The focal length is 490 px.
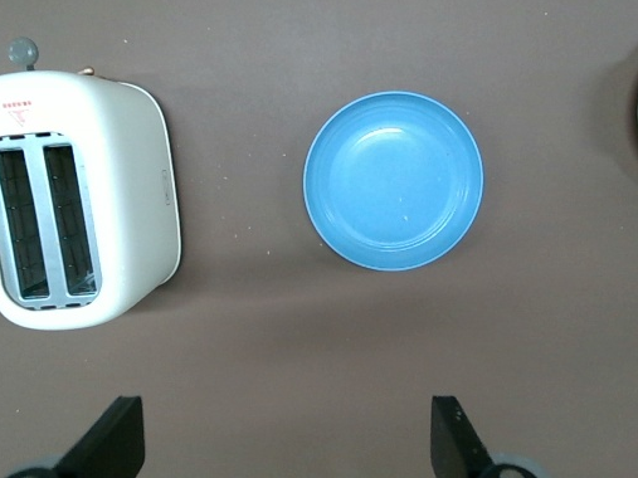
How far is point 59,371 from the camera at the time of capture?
0.610m

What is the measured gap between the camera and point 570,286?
582 millimetres

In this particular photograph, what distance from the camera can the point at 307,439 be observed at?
625mm

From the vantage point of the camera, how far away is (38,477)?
10.8cm

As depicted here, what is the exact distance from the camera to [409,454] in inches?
24.72

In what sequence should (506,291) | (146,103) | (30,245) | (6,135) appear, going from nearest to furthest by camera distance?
(6,135)
(30,245)
(146,103)
(506,291)

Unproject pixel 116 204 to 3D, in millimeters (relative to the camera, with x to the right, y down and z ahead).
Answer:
(-171, -29, 410)

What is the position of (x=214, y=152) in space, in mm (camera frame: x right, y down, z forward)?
(-120, -99, 555)

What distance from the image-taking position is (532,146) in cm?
55.1

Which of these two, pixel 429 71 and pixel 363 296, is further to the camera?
pixel 363 296

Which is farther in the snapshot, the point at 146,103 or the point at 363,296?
the point at 363,296

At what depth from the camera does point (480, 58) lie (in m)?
0.532

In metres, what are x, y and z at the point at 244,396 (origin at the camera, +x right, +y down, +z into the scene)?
(-0.093, 0.197, 0.615)

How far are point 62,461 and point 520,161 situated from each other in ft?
1.787

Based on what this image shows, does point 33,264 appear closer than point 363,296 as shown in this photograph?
Yes

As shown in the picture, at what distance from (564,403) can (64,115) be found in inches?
25.06

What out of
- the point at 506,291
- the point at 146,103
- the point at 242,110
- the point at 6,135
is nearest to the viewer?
the point at 6,135

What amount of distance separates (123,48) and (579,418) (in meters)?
0.703

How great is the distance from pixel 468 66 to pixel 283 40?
0.207 meters

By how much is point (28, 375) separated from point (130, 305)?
28.1 centimetres

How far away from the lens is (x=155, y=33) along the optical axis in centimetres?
52.9

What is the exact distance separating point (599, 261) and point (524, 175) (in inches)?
5.52

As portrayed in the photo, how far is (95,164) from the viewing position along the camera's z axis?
1.307 ft
